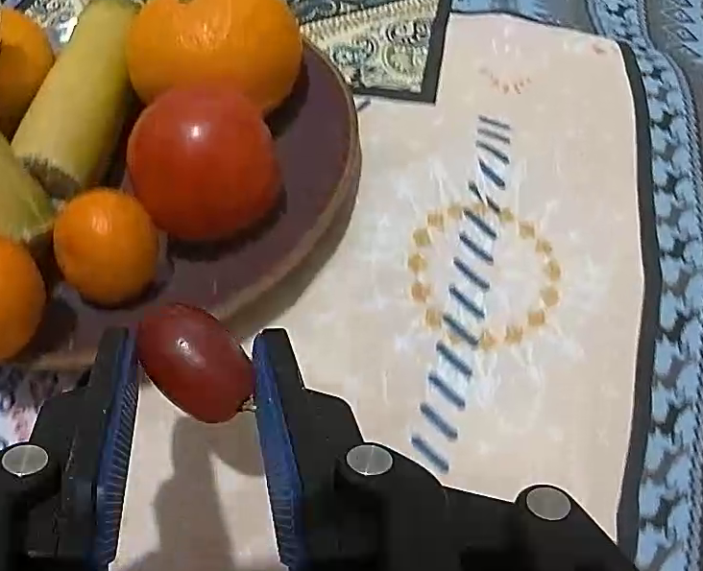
The depth of the table @ [543, 184] is 21.5cm.
The depth of the surface at [249, 527] is 15.5cm.
The depth of the brown plate @ [327, 155] is 19.8cm.
The depth of the surface at [475, 76] is 24.5cm.
The depth of the surface at [560, 312] is 19.2cm.
The depth of the surface at [376, 182] is 21.2cm.
The z-distance from the camera to the surface at [384, 22] is 26.8cm.
Given the surface at [294, 436] and the surface at [500, 400], the farther one from the lens is the surface at [500, 400].
